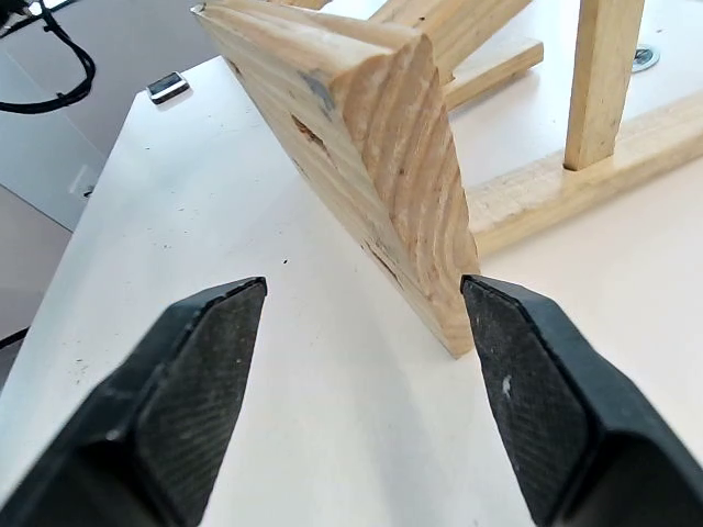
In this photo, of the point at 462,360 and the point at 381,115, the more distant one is the point at 462,360.
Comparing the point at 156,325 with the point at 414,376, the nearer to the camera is the point at 156,325.
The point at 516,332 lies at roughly 7 cm from the camera.
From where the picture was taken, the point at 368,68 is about 8 cm away.
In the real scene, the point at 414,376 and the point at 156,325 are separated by 12 cm, point to point.
